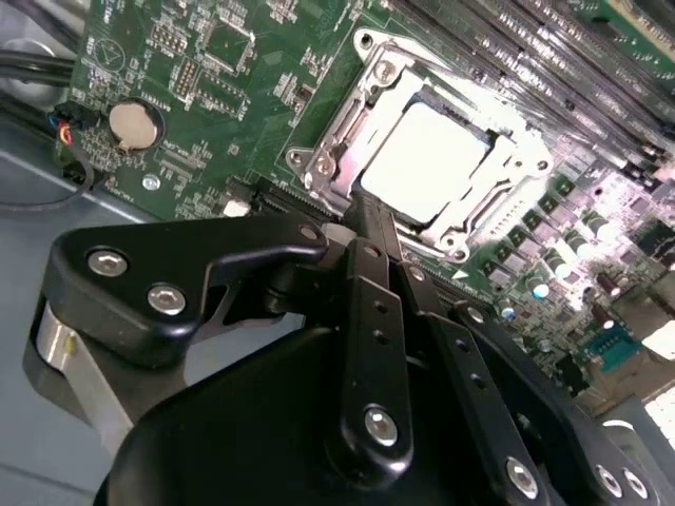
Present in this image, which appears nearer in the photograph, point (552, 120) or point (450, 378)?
point (450, 378)

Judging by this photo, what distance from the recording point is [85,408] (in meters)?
0.07

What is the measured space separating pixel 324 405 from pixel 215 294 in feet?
0.13

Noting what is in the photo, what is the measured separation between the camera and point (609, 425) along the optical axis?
0.719 ft

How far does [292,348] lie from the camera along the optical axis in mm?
80

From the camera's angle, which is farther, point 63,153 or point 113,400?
point 63,153

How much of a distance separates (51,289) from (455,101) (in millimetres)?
153

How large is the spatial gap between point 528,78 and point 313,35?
0.283 ft

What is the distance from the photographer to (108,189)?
0.20 m

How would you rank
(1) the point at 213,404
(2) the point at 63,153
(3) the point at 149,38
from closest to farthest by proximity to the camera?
(1) the point at 213,404
(3) the point at 149,38
(2) the point at 63,153

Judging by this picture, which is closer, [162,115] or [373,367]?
[373,367]

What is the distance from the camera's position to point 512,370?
10.0 centimetres

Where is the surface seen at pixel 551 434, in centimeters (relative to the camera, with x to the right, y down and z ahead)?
(4.6, 3.9, 8.8)

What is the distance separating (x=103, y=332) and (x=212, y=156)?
0.436ft

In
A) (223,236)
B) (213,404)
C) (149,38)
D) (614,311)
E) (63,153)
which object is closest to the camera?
(213,404)

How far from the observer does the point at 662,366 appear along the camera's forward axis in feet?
0.69

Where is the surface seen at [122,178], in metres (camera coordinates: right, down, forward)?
(-0.100, -0.034, 0.195)

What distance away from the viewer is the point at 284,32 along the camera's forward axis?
161mm

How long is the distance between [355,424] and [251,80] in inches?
5.90

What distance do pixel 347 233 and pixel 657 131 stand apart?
0.464ft

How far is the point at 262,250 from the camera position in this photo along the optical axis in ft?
0.32

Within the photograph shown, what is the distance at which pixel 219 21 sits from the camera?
6.29 inches

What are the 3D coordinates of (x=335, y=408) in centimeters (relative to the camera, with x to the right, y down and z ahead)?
(0.0, 2.4, 6.4)
